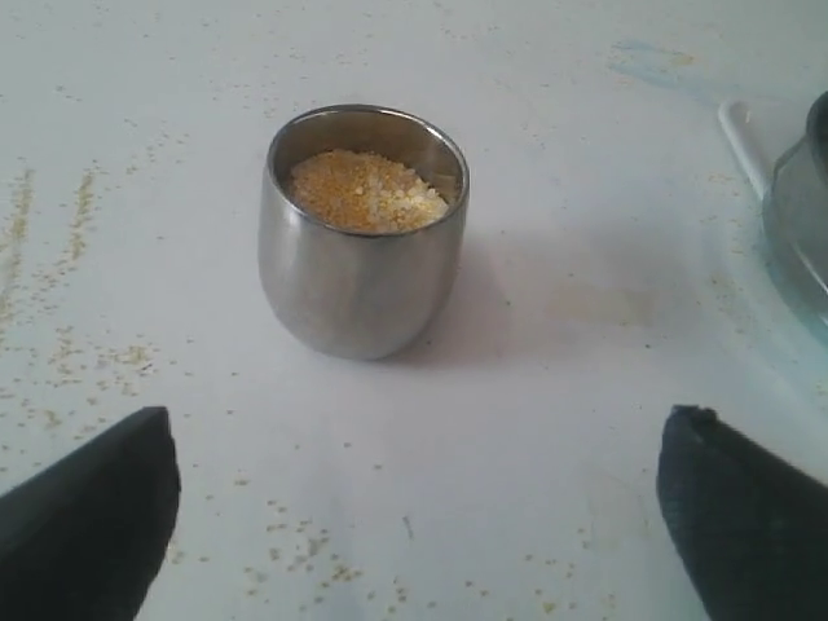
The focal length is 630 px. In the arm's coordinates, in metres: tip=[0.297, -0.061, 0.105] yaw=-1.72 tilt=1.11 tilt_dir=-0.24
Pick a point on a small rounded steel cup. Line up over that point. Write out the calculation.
Small rounded steel cup: at (362, 234)
Spot straight below the gripper: (362, 606)
Error right in the picture: about -0.012 m
Error up in the picture: about 0.082 m
Picture right, in the arm's axes = (cos(yaw), sin(yaw)) = (cos(-1.72), sin(-1.72)) = (-0.149, -0.989)
Picture up, in the arm's axes = (-sin(yaw), cos(yaw)) = (0.989, -0.149)
Move = error right * picture right + error up * picture up = -0.012 * (-0.149, -0.989) + 0.082 * (0.989, -0.149) = (0.083, 0.000) m
Goal = tip + move = (0.297, -0.061) + (0.083, 0.000) = (0.380, -0.061) m
Length of the move = sqrt(0.083^2 + 0.000^2) = 0.083 m
Lined up before the move (within 0.02 m)? 0.083 >= 0.02, so no
